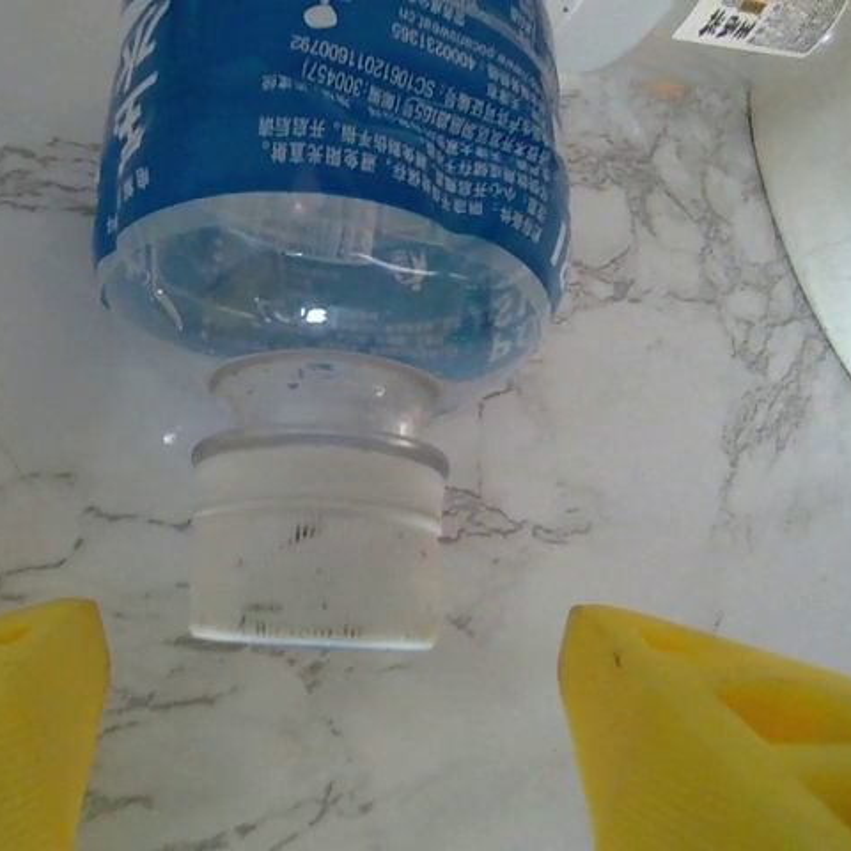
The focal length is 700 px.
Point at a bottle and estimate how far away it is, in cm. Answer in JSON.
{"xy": [332, 231], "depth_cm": 7.2}
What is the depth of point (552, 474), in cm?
15.9
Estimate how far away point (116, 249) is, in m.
0.081
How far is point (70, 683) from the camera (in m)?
0.084
